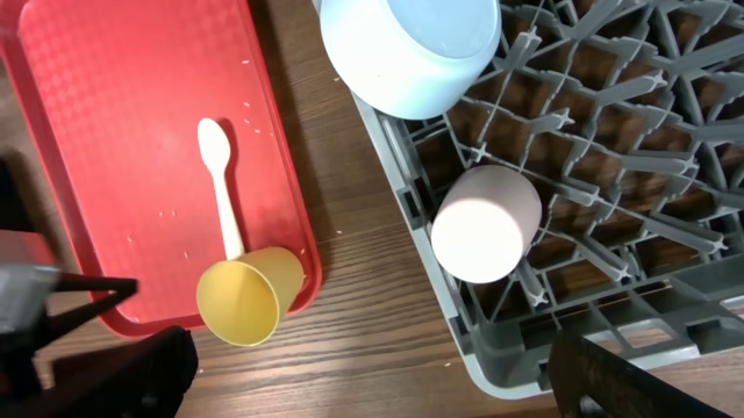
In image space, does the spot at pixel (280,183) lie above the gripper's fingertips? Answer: Yes.
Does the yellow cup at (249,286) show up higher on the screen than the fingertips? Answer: Yes.
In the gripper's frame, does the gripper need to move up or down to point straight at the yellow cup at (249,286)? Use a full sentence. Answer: For pointing at the yellow cup at (249,286), the required vertical shift in the gripper's frame is down.
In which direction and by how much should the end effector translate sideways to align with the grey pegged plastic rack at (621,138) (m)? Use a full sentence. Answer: The off-center distance of the grey pegged plastic rack at (621,138) from the gripper centerline is 0.203 m right.
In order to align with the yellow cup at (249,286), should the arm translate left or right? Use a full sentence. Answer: In the photo, the yellow cup at (249,286) is found to the left of the gripper.
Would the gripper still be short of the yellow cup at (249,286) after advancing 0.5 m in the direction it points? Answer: no
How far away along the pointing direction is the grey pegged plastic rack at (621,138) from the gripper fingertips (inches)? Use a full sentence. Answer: Depth-wise, along the approach, the grey pegged plastic rack at (621,138) lies in front of the fingers by 9.0 in.
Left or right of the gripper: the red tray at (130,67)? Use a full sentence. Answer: Relative to my fingers, the red tray at (130,67) is on my left.
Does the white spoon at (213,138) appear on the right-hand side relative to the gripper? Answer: no
